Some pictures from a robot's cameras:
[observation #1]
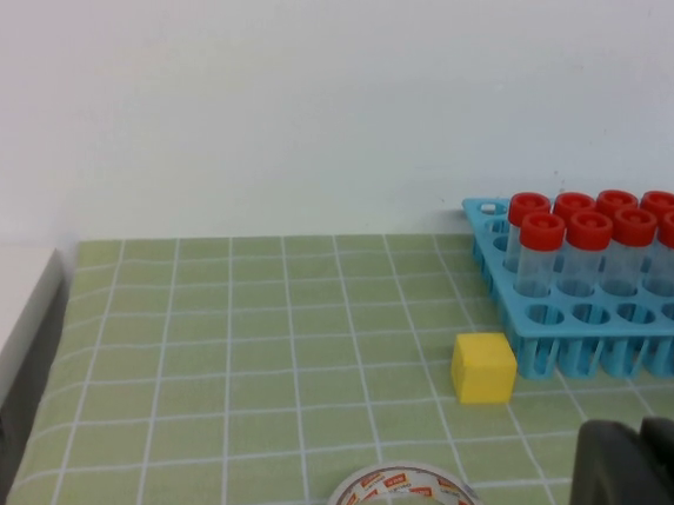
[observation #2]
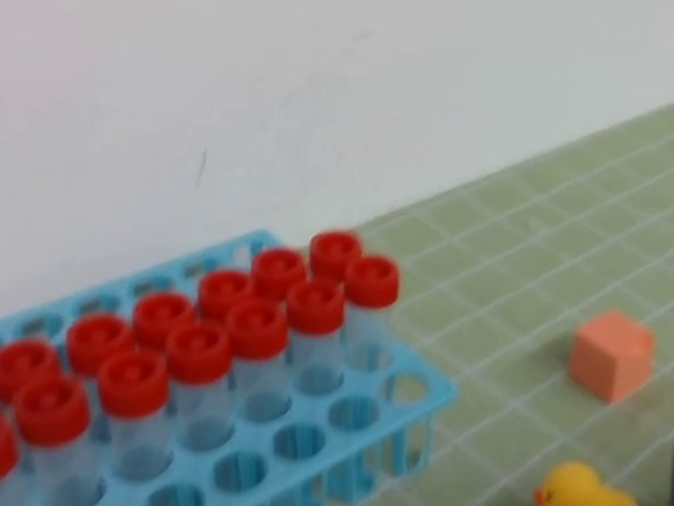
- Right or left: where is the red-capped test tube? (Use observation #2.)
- left
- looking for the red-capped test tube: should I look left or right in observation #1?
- right
